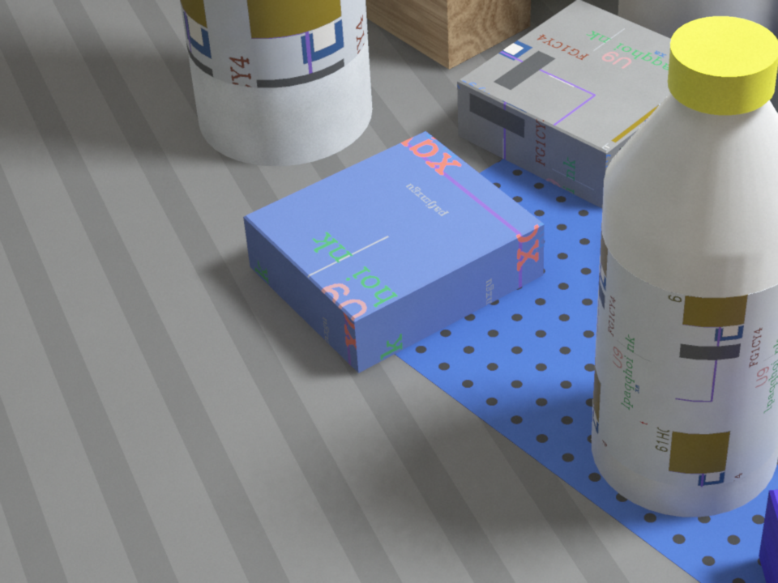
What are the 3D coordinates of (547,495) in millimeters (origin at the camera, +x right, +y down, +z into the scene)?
(53, 69, 565)

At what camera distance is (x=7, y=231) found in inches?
26.91

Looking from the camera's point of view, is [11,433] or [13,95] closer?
[11,433]

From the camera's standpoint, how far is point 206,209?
0.688 m

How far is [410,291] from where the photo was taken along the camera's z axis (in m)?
0.604

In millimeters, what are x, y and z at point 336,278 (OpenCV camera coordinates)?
(-19, -5, 611)

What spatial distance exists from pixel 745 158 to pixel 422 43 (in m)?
0.307

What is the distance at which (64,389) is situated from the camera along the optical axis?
0.614 m

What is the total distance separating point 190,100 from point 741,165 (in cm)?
33.5

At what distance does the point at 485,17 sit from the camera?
750mm

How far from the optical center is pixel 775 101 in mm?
637

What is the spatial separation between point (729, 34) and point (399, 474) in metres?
0.193

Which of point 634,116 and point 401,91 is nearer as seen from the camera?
point 634,116

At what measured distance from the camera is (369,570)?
54.5 centimetres

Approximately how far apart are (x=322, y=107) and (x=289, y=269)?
97mm

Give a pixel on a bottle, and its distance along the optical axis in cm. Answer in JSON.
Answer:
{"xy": [693, 283], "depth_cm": 48.7}

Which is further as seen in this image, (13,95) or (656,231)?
(13,95)

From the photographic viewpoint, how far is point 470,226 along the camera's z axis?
0.629 m
